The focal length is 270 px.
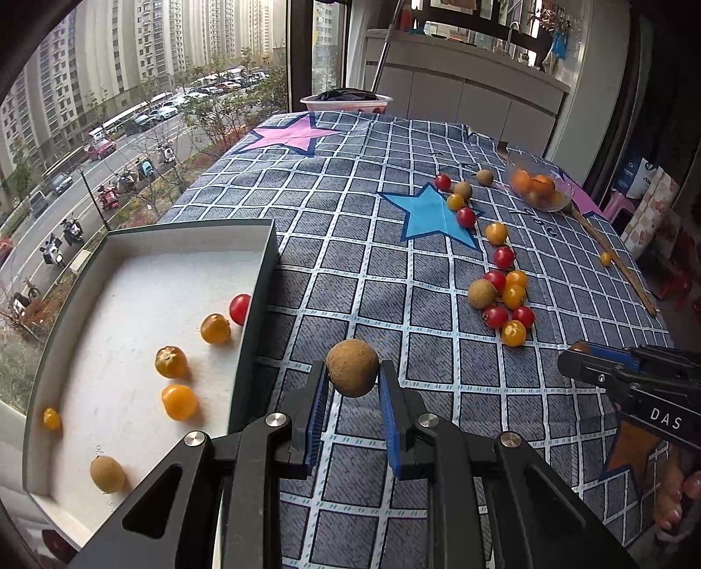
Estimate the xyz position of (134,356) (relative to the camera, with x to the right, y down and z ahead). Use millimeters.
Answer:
(-169, 44, 155)

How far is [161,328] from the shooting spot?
17.3cm

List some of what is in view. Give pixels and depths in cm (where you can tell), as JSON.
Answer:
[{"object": "pink basin", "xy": [347, 106], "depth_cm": 81.2}, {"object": "checked tablecloth", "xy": [351, 245], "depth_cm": 24.3}, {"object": "red tomato", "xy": [240, 309]}, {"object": "dark-walled white tray", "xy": [259, 289], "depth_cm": 17.3}, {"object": "rough brown longan", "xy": [353, 368], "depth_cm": 10.5}]

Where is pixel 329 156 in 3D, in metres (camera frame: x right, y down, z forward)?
(-0.036, -0.216, 0.366)

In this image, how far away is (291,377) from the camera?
0.546ft

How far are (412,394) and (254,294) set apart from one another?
0.372 feet

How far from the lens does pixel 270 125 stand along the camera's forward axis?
45.8cm

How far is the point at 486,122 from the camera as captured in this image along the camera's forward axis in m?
1.149

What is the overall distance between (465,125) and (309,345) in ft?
1.892

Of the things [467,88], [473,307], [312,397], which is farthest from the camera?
[467,88]

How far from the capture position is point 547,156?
1107mm

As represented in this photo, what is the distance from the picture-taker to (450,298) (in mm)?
213

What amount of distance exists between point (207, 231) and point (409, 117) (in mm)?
1557

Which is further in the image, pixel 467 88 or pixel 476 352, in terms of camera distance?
pixel 467 88

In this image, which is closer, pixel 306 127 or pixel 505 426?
pixel 505 426

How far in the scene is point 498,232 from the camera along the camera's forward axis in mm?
247

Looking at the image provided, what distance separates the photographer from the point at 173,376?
141mm

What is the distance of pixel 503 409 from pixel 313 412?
144 mm
